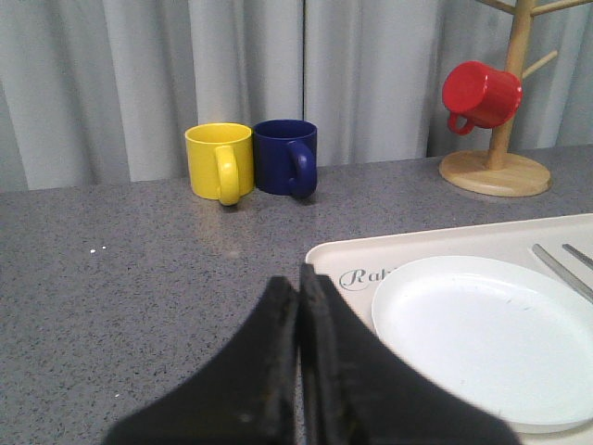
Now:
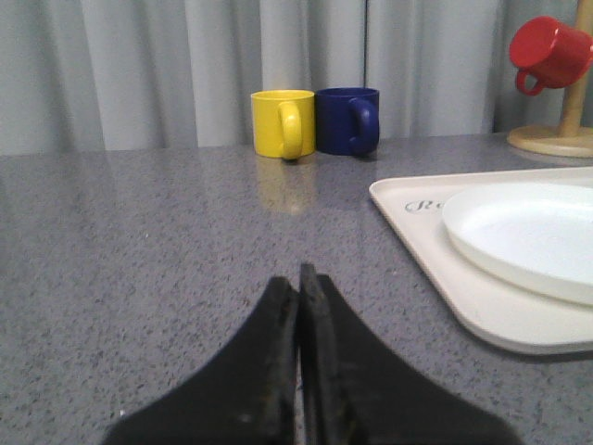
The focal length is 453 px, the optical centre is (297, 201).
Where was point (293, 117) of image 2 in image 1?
[229, 165]
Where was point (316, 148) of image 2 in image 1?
[255, 185]
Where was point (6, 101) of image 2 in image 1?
out of view
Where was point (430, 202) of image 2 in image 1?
[363, 272]
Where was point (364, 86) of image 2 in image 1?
[303, 116]
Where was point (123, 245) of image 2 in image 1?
[50, 352]
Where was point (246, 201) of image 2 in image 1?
[181, 274]
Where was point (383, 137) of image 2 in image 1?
[322, 166]
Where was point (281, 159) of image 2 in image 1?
[218, 203]
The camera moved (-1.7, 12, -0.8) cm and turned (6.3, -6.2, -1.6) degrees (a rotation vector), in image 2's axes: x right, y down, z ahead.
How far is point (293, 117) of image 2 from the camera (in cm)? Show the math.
Same point in image 1: (229, 165)
Lens distortion: small
Without the rotation = (229, 165) rotated by (-6.3, 6.2, 1.6) degrees = (279, 214)
Disparity in y = 214 − 117 = 97 px
Pixels from centre = 214 − 201 = 13 px
Depth = (focal length × move down − pixels from centre × move ahead) ÷ disparity = (453 × 12 − 13 × (-0.8)) ÷ 97 = (5436 − (-10.4)) ÷ 97 = 5446.4 ÷ 97 = 56.1 cm
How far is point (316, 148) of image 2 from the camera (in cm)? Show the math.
Same point in image 1: (255, 185)
Lens distortion: small
Without the rotation = (255, 185) rotated by (-6.3, 6.2, 1.6) degrees = (304, 234)
Disparity in y = 234 − 148 = 86 px
Pixels from centre = 234 − 201 = 33 px
Depth = (focal length × move down − pixels from centre × move ahead) ÷ disparity = (453 × 12 − 33 × (-0.8)) ÷ 86 = (5436 − (-26.4)) ÷ 86 = 5462.4 ÷ 86 = 63.5 cm
